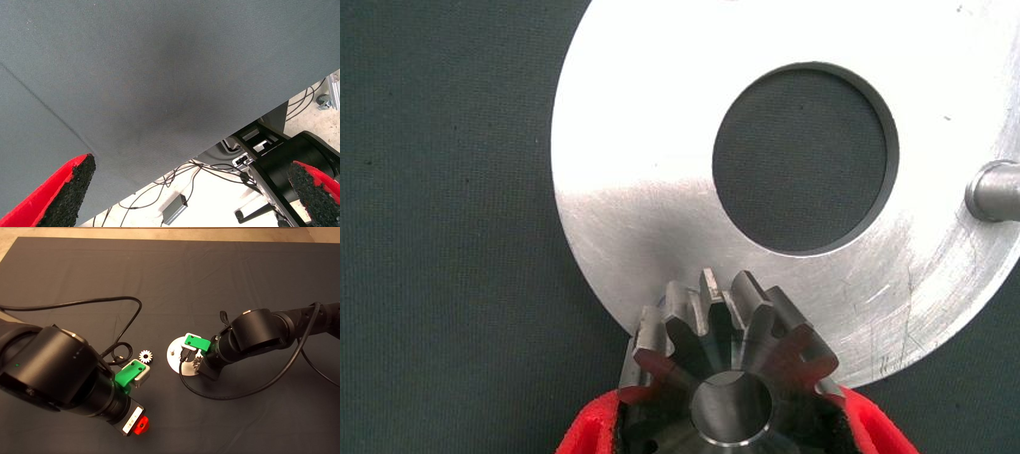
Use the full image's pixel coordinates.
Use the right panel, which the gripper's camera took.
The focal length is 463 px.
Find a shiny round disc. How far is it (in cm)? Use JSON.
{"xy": [642, 190], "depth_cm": 11.8}
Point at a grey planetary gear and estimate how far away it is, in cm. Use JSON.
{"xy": [727, 392], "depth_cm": 9.3}
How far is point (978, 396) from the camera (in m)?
0.146
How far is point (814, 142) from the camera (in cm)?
12.3
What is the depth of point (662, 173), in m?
0.118
